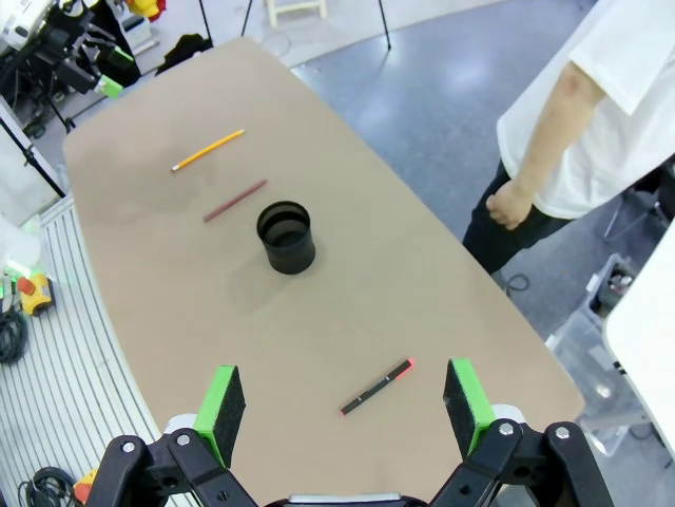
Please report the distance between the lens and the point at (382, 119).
I'd say 2.04 m.
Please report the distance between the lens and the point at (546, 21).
I'd say 2.61 m.
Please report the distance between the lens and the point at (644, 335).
I'd say 0.56 m.
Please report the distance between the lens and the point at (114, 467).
I'd say 0.08 m.
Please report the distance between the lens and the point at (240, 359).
I'd say 0.58 m.
